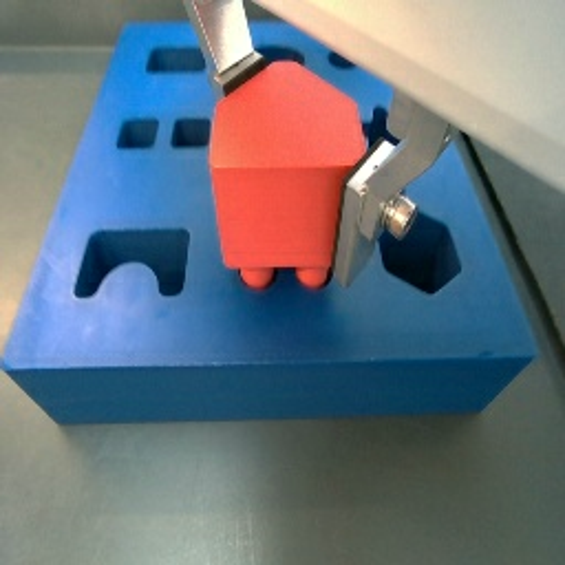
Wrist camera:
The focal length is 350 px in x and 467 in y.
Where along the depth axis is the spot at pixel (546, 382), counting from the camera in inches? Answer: I'd say 7.7 inches.
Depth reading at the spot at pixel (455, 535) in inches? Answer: Estimated at 6.2 inches.
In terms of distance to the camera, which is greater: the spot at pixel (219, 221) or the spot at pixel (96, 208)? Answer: That would be the spot at pixel (96, 208).
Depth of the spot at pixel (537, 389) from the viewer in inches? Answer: It's roughly 7.6 inches from the lens.
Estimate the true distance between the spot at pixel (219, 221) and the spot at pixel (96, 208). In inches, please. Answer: Around 3.5 inches, point to point.
